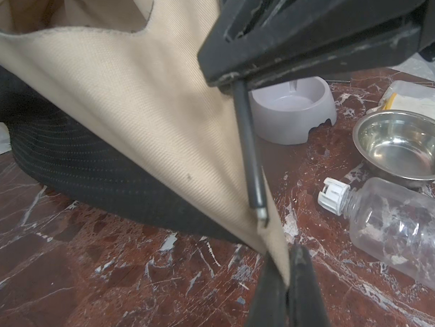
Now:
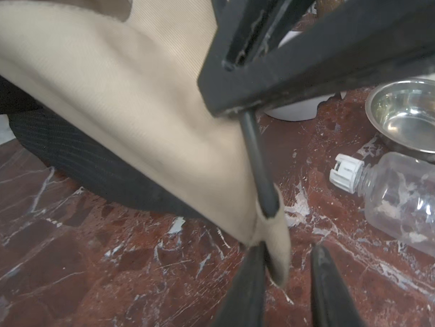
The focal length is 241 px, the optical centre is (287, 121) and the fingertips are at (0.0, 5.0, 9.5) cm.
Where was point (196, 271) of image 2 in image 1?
[186, 288]
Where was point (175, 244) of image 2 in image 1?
[166, 261]
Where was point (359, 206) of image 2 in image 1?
[344, 228]
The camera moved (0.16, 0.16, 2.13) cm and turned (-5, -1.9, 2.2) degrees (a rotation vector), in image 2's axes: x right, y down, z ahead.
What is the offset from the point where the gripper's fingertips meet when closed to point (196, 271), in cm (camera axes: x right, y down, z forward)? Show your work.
In image 1: (186, 288)
Lens distortion: small
Without the rotation = (186, 288) rotated by (5, 1.9, -2.2) degrees = (206, 260)
Disparity in y = 260 - 271 = -11 px
Pixels from centre = 260 - 121 = 139 px
Depth = (focal length × move down - pixels from centre × move ahead) / disparity = (241 × 0.16 - 139 × 2.13) / (-11) = (38.56 - 296.07) / (-11) = -257.51 / (-11) = 23.4 cm
Right of the camera ≈ -8.9 cm
Down from the camera ≈ 13.6 cm
Offset = (right, down, depth) - fingertips = (-8.9, 13.6, 23.4) - (0.0, 5.0, 9.5) = (-8.9, 8.6, 13.9) cm
Between the fingers? no
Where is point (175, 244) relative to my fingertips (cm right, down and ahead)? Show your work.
In image 1: (166, 261)
Lens distortion: small, but non-square pixels can throw off triangulation
Estimated depth ≈ 25.2 cm
Right of the camera ≈ -11.8 cm
Down from the camera ≈ 12.0 cm
Offset = (right, down, depth) - fingertips = (-11.8, 12.0, 25.2) - (0.0, 5.0, 9.5) = (-11.8, 7.0, 15.7) cm
Between the fingers? no
